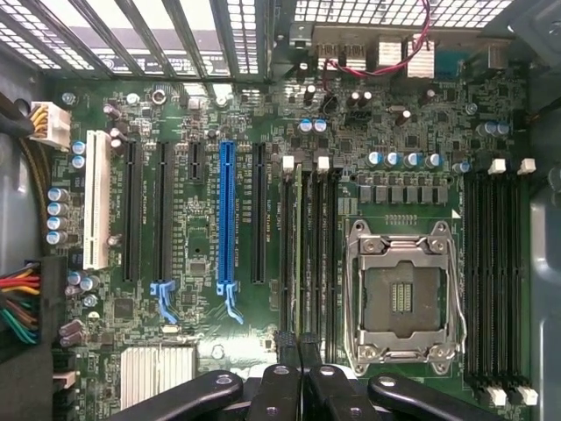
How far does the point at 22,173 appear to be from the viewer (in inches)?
8.19

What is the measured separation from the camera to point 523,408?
0.23 metres

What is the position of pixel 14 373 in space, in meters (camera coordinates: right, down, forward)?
(-0.131, 0.078, 0.169)

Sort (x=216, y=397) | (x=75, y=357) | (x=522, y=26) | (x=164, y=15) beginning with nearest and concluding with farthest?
(x=216, y=397)
(x=164, y=15)
(x=522, y=26)
(x=75, y=357)

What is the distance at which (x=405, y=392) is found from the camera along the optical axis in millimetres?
87

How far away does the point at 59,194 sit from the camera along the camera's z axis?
215 millimetres

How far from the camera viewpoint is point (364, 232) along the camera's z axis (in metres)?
0.23

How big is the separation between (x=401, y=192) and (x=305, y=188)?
0.208ft

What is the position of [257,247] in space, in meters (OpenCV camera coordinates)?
(-0.015, 0.022, 0.226)

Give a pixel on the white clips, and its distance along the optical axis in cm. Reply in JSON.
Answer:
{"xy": [288, 162], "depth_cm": 21.3}

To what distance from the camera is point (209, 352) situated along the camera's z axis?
0.23 m

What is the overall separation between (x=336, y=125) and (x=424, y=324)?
0.14 meters

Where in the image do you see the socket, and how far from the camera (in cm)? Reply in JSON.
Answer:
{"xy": [398, 294], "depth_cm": 22.9}

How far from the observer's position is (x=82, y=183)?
0.22 meters

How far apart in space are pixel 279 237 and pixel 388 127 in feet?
0.35

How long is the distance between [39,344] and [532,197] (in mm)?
327

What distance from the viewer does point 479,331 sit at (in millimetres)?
230

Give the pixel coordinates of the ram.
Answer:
(298, 254)

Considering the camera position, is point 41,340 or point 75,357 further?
point 75,357

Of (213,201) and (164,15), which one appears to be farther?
(213,201)
